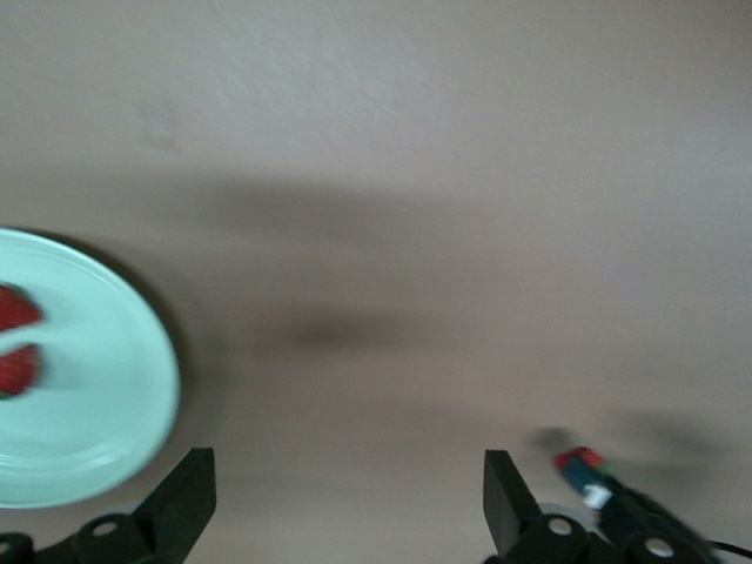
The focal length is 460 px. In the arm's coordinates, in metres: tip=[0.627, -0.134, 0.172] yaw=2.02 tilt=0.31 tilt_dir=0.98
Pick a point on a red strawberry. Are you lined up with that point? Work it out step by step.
Red strawberry: pixel (19, 364)
Spot straight below the gripper: (325, 291)
Gap right in the picture ≈ -0.201 m
Gap up in the picture ≈ -0.030 m
Picture right, in the arm's axes = (cos(yaw), sin(yaw)) = (cos(2.02), sin(2.02)) = (-0.434, 0.901)
Picture up, in the arm's axes = (-sin(yaw), cos(yaw)) = (-0.901, -0.434)
Move = gap right · picture right + gap up · picture up = -0.201 · (-0.434, 0.901) + (-0.030) · (-0.901, -0.434) = (0.114, -0.168) m
Target = tip + move = (0.627, -0.134) + (0.114, -0.168) = (0.741, -0.302) m
Length of the move = √(0.114² + (-0.168)²) = 0.203 m
Lined up (within 0.02 m)? 0.203 ≥ 0.02, so no
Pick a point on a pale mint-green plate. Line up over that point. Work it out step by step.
Pale mint-green plate: pixel (95, 417)
Spot straight below the gripper: (325, 291)
Gap right in the picture ≈ -0.168 m
Gap up in the picture ≈ -0.080 m
Picture right, in the arm's axes = (cos(yaw), sin(yaw)) = (cos(2.02), sin(2.02)) = (-0.434, 0.901)
Picture up, in the arm's axes = (-sin(yaw), cos(yaw)) = (-0.901, -0.434)
Move = gap right · picture right + gap up · picture up = -0.168 · (-0.434, 0.901) + (-0.080) · (-0.901, -0.434) = (0.145, -0.117) m
Target = tip + move = (0.627, -0.134) + (0.145, -0.117) = (0.772, -0.251) m
Length of the move = √(0.145² + (-0.117)²) = 0.186 m
Lined up before the move (within 0.02 m)? 0.186 ≥ 0.02, so no
